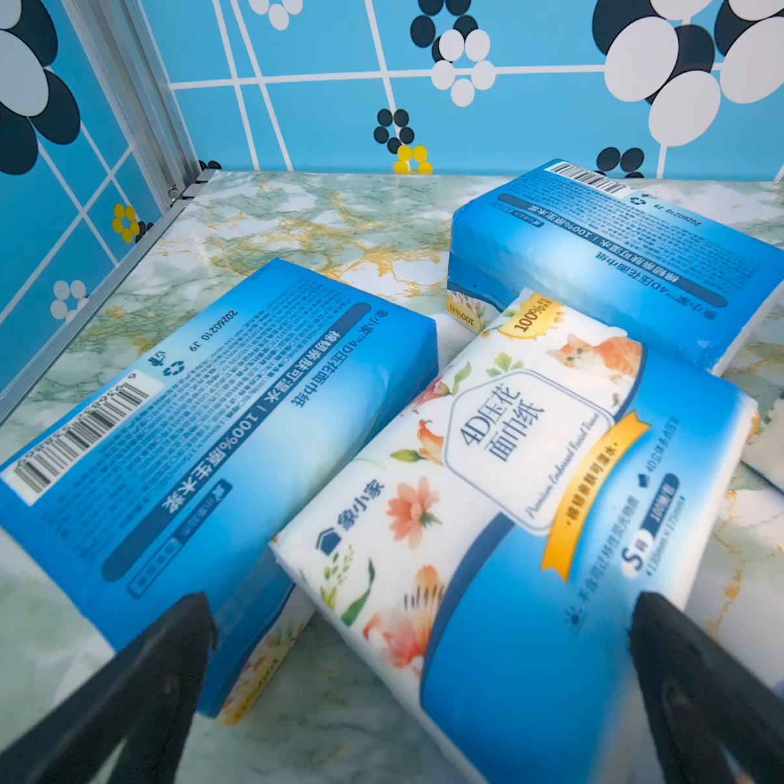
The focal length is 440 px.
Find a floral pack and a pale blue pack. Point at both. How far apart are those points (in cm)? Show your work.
Floral pack: pixel (528, 502), depth ≈ 11.7 cm
Pale blue pack: pixel (153, 491), depth ≈ 12.4 cm
Offset across the image ≈ 10.4 cm
Depth offset = 12.4 - 11.7 = 0.7 cm
Total distance = √(offset across the image² + depth offset²) = √(10.4² + 0.7²) = 10.4 cm
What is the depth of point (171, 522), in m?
0.12
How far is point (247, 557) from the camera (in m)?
0.12
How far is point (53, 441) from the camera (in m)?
0.14
